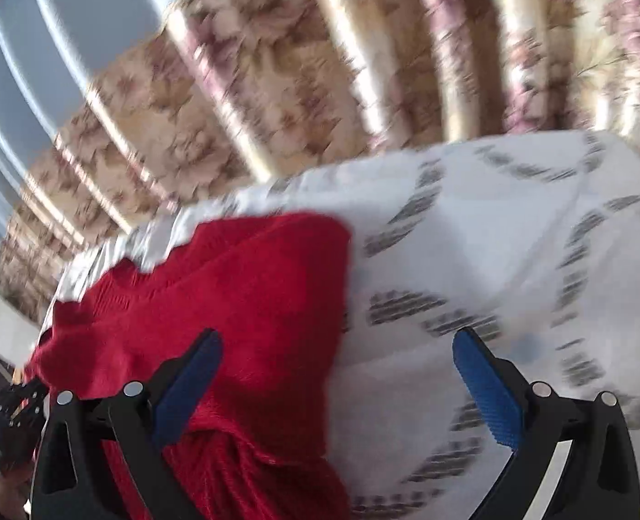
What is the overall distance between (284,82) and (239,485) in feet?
1.52

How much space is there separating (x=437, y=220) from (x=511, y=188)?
0.224 ft

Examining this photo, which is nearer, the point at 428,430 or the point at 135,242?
the point at 428,430

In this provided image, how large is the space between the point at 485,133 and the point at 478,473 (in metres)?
0.41

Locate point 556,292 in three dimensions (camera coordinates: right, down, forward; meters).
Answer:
(0.137, 0.021, 0.121)

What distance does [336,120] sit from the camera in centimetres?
46.4

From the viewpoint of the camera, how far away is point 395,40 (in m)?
0.31

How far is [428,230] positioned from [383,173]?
0.08m

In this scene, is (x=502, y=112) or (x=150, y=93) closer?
(x=502, y=112)

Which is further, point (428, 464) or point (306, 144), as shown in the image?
point (306, 144)

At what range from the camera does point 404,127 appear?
345mm

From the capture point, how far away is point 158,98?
1.234 feet

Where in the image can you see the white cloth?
(518, 233)

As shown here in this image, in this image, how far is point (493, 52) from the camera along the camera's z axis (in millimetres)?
244

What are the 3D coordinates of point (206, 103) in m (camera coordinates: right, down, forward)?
(-0.208, -0.278, 0.422)

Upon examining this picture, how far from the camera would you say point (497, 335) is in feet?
0.41

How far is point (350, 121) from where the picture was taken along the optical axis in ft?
1.54

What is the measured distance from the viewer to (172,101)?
1.297 ft
